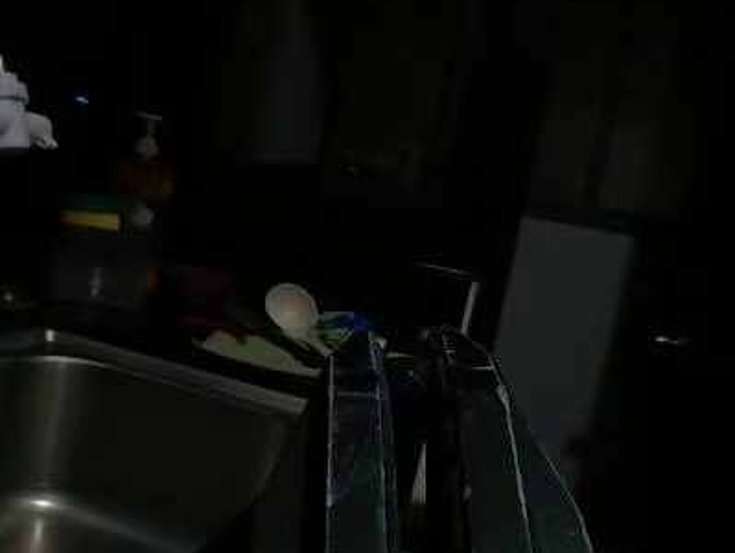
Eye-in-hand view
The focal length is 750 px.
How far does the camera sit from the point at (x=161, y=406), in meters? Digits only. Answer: 0.817
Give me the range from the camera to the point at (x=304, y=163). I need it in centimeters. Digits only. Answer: 107.1
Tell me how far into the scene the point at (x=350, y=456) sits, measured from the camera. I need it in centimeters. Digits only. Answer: 7.5
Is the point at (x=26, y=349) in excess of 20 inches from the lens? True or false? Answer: true
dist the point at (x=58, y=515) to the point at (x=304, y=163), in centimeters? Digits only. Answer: 55.9
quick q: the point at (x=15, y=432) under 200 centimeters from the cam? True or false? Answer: true
